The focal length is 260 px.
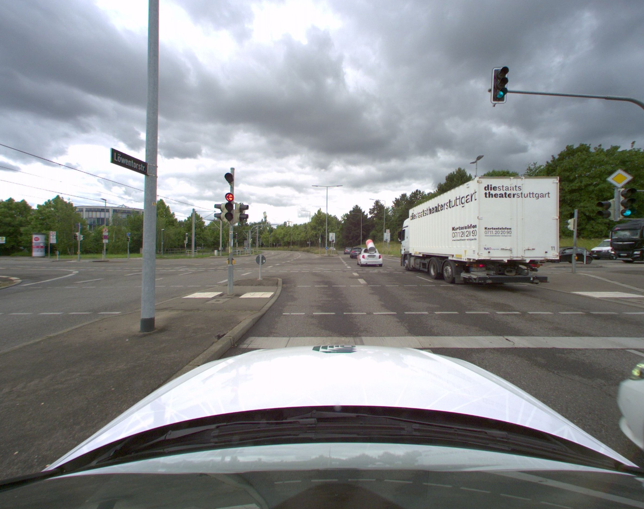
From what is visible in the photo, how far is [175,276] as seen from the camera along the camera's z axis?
14.7 meters

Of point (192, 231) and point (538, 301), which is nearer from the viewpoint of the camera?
point (538, 301)

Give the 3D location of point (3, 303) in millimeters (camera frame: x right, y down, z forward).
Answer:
(-8988, 1343, 7838)

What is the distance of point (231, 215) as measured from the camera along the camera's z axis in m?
7.96

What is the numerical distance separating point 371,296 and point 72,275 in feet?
58.7

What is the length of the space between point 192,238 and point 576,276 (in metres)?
73.2

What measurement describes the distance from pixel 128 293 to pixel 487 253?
11.7 m

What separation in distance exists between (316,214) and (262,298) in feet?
184

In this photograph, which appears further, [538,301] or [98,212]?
[98,212]

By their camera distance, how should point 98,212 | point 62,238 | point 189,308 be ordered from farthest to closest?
point 98,212
point 62,238
point 189,308

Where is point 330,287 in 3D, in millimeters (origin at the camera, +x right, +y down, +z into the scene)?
(352, 1196, 9922)

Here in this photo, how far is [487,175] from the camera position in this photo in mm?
7796

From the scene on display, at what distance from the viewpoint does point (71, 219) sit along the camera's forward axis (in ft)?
153

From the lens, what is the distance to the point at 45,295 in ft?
29.6

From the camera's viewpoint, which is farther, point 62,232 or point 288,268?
point 62,232

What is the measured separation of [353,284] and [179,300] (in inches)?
235

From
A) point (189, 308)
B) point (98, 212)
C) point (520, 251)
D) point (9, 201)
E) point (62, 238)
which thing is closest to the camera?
point (189, 308)

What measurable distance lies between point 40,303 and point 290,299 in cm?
702

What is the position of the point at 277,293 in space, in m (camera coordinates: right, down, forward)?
(-1.42, 1.22, 8.58)

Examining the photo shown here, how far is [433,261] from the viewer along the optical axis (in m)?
11.8

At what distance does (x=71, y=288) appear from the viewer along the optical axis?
35.1 ft

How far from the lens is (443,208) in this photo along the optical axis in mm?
10679

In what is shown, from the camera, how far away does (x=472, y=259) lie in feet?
27.9
